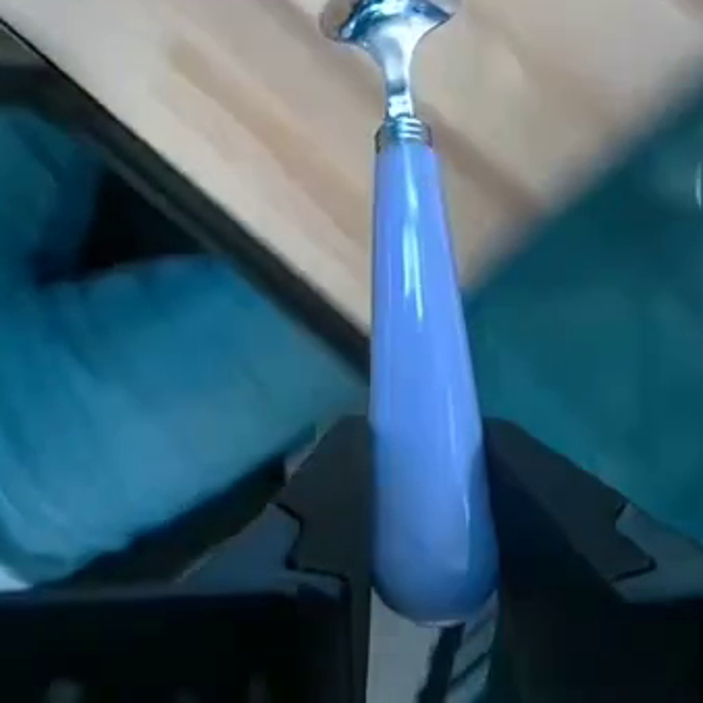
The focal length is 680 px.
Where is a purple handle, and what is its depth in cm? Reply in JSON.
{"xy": [433, 508], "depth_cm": 9.1}
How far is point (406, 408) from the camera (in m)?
0.099
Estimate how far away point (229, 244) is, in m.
0.331
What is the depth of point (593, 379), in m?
0.278
